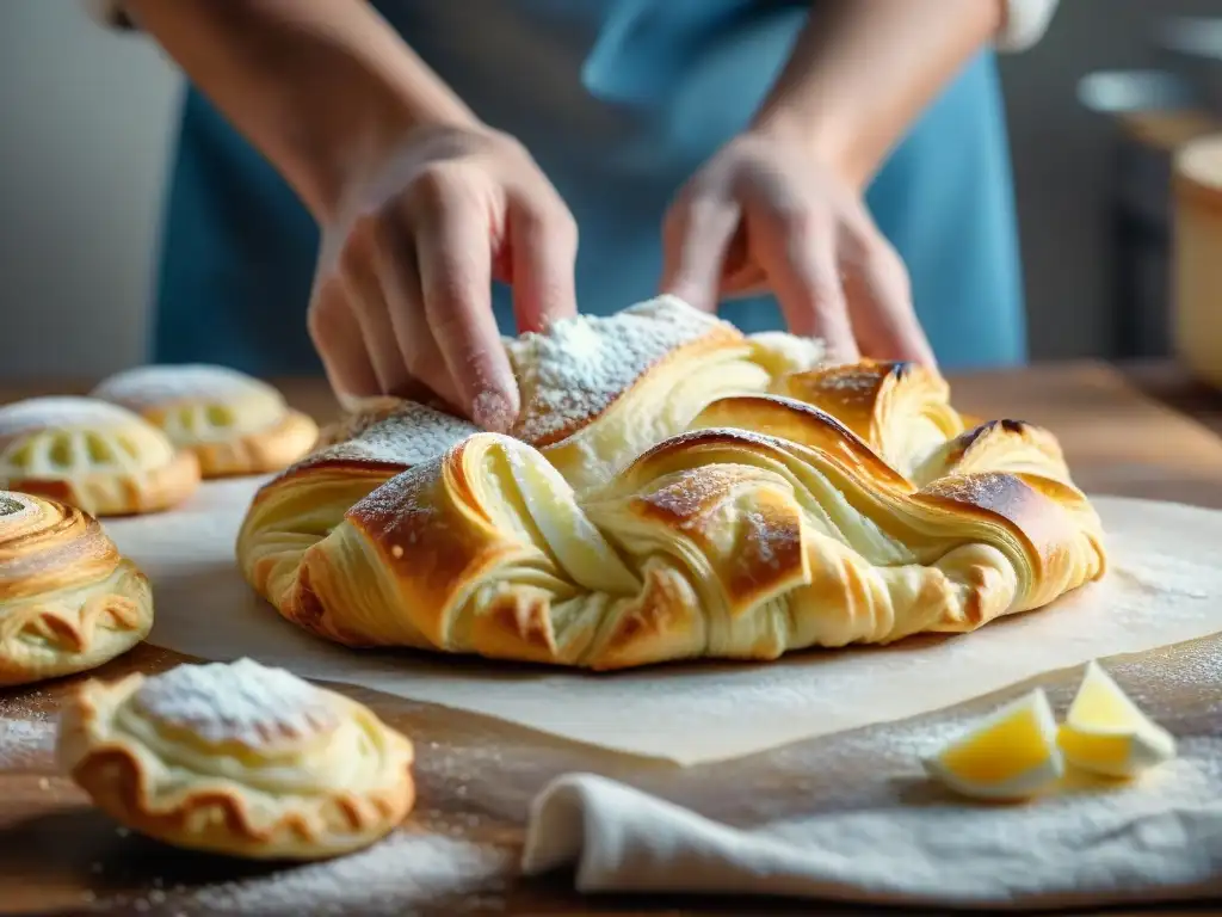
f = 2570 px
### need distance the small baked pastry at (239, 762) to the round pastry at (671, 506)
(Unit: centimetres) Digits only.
18.3

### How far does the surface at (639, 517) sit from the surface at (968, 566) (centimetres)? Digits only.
10.5

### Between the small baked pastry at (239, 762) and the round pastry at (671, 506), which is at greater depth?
round pastry

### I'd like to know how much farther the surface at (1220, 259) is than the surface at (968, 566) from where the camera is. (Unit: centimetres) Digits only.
33.0

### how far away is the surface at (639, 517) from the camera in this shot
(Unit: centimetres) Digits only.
78.9

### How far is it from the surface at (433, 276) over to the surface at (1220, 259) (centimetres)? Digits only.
41.4

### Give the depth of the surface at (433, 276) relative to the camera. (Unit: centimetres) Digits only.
88.1

